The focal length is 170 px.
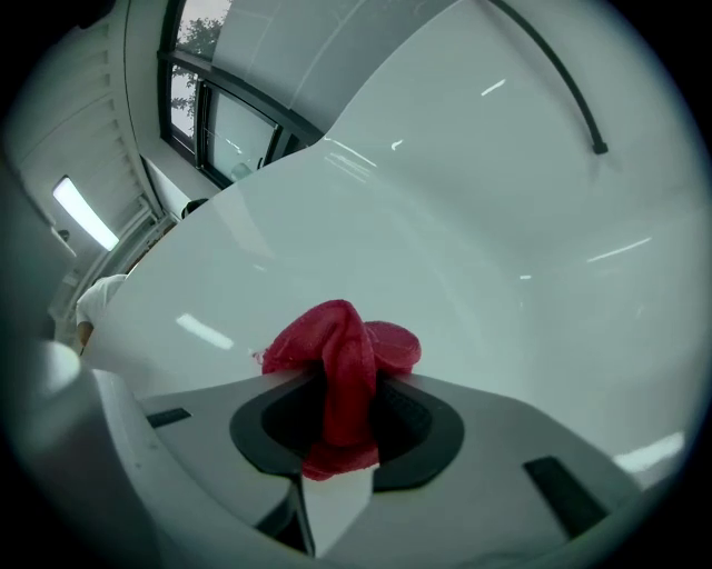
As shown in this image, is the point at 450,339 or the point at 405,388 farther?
the point at 450,339

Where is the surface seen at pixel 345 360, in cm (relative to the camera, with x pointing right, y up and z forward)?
(-0.5, -4.2, 8.7)

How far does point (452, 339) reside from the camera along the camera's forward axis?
18.1 cm

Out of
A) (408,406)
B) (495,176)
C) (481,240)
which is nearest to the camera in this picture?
(408,406)

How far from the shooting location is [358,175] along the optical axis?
0.807 feet

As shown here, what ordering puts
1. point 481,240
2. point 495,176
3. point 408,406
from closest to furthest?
1. point 408,406
2. point 495,176
3. point 481,240

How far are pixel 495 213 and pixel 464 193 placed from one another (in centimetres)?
5.9

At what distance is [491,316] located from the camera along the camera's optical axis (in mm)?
194

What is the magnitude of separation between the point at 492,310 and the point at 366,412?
223mm

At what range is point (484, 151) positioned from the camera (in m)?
0.159

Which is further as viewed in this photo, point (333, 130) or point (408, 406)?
point (333, 130)

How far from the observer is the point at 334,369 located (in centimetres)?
8.5

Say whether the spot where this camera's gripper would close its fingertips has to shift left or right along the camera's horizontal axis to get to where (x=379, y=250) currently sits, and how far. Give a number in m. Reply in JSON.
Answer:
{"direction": "right", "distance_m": 0.038}

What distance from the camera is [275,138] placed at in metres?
0.666

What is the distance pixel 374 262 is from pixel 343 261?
0.037m

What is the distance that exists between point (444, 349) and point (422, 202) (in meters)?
0.214

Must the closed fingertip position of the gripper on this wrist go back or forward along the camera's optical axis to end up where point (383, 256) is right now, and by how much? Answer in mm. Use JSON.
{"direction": "forward", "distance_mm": 92}

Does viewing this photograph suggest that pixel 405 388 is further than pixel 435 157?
No

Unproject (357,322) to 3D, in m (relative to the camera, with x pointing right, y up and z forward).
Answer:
(0.002, -0.022, 0.091)

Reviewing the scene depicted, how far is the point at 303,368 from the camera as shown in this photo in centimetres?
8.7

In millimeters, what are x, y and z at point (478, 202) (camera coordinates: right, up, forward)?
(191, 124, 208)

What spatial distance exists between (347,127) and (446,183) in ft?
0.643

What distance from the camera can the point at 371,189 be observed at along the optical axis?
24.0 cm

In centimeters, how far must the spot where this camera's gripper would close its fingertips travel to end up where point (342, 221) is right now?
16.4

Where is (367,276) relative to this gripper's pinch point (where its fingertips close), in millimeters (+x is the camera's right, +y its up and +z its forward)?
(22, 61, 79)

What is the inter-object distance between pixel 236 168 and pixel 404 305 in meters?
0.689

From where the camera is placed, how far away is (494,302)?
202 millimetres
